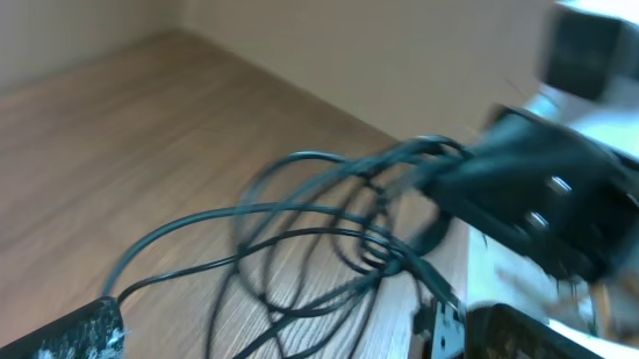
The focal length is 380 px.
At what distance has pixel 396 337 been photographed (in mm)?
511

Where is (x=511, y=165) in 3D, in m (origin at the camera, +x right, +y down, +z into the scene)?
(0.093, -0.007, 0.184)

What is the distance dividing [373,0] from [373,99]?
0.678 feet

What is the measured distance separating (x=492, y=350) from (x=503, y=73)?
2.548ft

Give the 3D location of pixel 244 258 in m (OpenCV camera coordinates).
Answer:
(-0.103, 0.108, 0.512)

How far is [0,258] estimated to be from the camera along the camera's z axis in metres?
0.40

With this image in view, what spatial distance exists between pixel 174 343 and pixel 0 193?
29.2 cm

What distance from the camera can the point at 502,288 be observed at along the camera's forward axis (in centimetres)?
64.9

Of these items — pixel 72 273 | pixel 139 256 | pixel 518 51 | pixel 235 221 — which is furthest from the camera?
pixel 518 51

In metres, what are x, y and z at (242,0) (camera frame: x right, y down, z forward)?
(-0.176, -0.406, 0.852)

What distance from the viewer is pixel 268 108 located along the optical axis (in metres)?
0.80

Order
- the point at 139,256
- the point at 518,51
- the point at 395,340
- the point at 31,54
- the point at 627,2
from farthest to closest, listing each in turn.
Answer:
1. the point at 518,51
2. the point at 31,54
3. the point at 395,340
4. the point at 139,256
5. the point at 627,2

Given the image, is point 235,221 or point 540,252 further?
point 235,221

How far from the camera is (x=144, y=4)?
773 mm

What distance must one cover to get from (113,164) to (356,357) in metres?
0.43

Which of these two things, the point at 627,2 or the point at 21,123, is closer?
the point at 627,2

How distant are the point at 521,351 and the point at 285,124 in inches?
28.47

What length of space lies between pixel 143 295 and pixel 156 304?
0.062 ft

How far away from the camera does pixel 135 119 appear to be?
63.1 cm

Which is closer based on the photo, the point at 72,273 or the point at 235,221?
the point at 72,273

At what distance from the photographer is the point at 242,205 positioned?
1.902 ft

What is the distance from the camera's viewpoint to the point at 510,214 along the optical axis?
194 millimetres

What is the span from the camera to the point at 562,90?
0.685 ft
